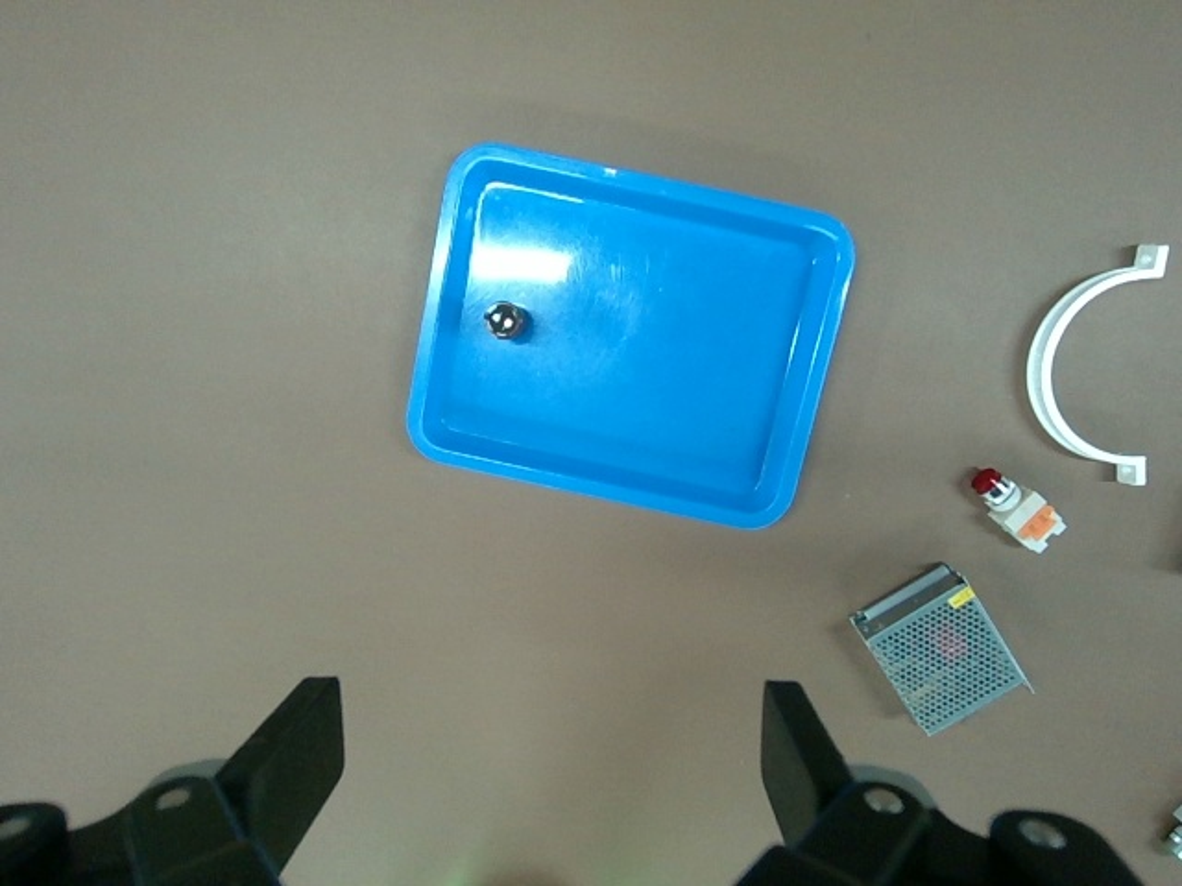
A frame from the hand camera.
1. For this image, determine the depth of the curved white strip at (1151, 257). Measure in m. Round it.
0.57 m.
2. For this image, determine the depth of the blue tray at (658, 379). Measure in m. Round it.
0.62 m.
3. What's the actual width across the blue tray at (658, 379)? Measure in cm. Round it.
33 cm.
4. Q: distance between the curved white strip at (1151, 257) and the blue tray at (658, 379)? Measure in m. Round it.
0.41 m.
